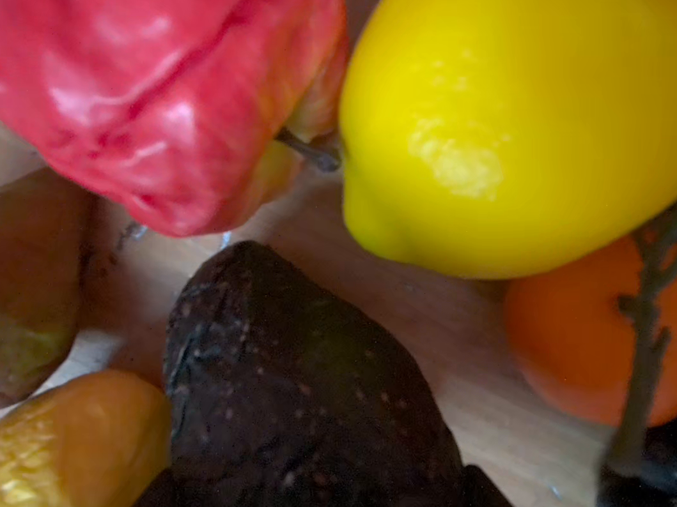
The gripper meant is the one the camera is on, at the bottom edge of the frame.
the lemon seen at column 565, row 71 lateral displacement from the gripper axis (cm; use signs: + is right) = 3.7
the lemon seen at column 565, row 71 depth along approach from fingertips (cm) = 0.6
alignment offset from the gripper axis to the dark avocado seen at column 304, row 437 (cm; positive means right and down) = (-0.2, -2.6)
